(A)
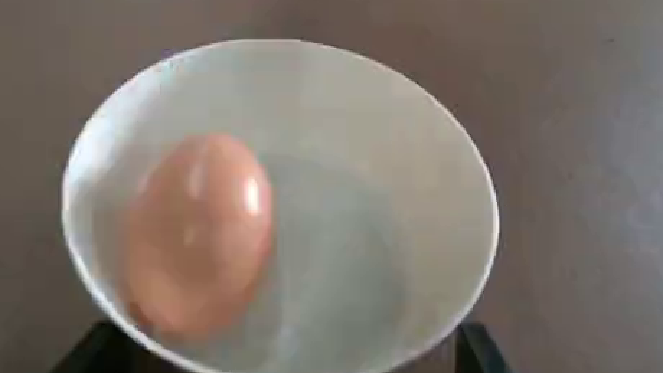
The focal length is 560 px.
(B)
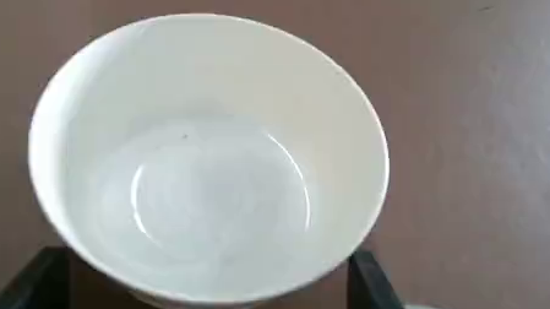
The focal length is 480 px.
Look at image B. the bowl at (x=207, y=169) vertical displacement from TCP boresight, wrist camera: 16 mm up
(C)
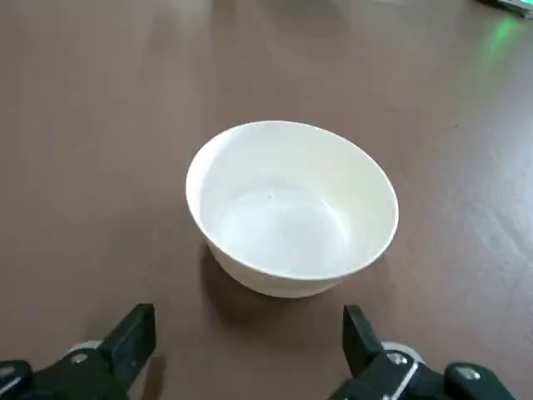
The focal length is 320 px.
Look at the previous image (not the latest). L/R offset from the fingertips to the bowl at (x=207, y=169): 5 mm to the left
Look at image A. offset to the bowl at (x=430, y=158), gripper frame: 42 mm to the right, 44 mm up, 34 mm forward
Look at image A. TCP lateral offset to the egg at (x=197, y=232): 25 mm to the left
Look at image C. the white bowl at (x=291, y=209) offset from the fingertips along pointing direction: 76 mm
